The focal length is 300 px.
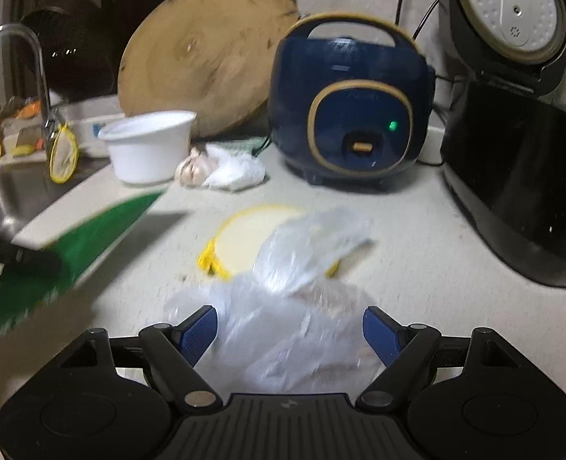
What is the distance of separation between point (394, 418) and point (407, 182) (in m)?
0.404

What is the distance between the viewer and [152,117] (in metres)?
0.432

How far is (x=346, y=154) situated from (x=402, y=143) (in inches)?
2.58

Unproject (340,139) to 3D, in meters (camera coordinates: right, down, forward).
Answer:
(0.060, -0.096, 0.305)

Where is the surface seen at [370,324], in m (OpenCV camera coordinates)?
(0.036, 0.039, 0.116)

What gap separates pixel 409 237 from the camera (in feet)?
0.940

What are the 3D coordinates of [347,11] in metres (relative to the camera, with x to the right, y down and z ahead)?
(0.110, -0.389, 0.422)

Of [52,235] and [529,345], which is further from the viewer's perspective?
[52,235]

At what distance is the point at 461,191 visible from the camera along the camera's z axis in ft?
1.034

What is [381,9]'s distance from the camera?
1.328 feet

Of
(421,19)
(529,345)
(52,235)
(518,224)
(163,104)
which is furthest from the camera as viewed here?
(163,104)

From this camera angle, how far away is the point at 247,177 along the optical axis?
35.9cm

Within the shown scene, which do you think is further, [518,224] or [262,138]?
[262,138]

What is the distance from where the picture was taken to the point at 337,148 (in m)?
0.311

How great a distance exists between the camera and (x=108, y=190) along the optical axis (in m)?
0.380

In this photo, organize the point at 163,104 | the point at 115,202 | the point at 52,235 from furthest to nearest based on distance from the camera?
the point at 163,104 > the point at 115,202 > the point at 52,235

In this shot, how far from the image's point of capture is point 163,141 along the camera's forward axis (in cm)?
35.7

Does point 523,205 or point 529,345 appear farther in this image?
point 523,205

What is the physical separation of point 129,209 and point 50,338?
12.8 centimetres

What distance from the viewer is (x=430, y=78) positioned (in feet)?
1.005

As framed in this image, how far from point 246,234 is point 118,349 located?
188 mm

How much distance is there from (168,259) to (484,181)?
321 mm

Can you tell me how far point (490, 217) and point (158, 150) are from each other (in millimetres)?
393
